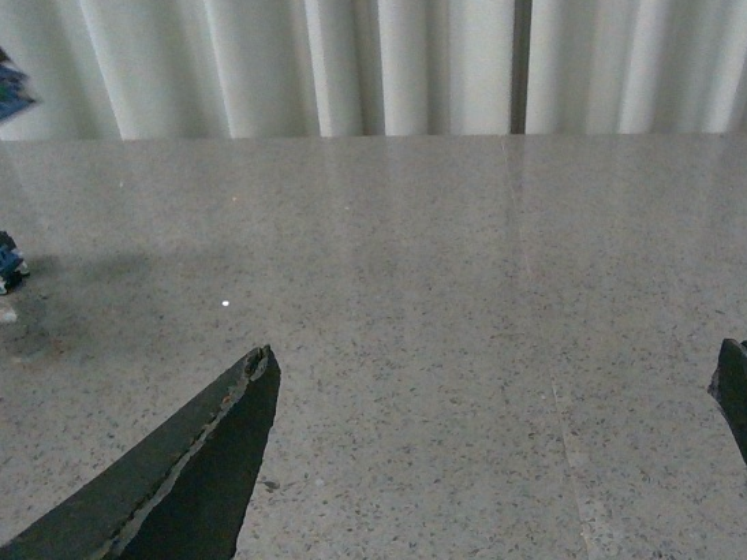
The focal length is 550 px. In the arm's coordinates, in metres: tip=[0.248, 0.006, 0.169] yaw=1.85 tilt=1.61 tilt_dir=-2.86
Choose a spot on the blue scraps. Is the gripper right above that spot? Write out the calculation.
Blue scraps: pixel (7, 262)
Spot straight below the gripper: below the image
Offset right in the image ≈ -0.333 m
Offset up in the image ≈ 0.266 m
Image right, in the arm's axes = (cos(yaw), sin(yaw)) = (cos(1.85), sin(1.85)) = (-0.276, 0.961)
Image up, in the arm's axes = (-sin(yaw), cos(yaw)) = (-0.961, -0.276)
Move = offset right × image right + offset up × image up = -0.333 × (-0.276, 0.961) + 0.266 × (-0.961, -0.276) = (-0.164, -0.393) m
Target = tip + move = (0.248, 0.006) + (-0.164, -0.393) = (0.084, -0.387) m
Distance to move = √((-0.164)² + (-0.393)²) = 0.426 m
Lined up (within 0.02 m)? 0.426 ≥ 0.02, so no
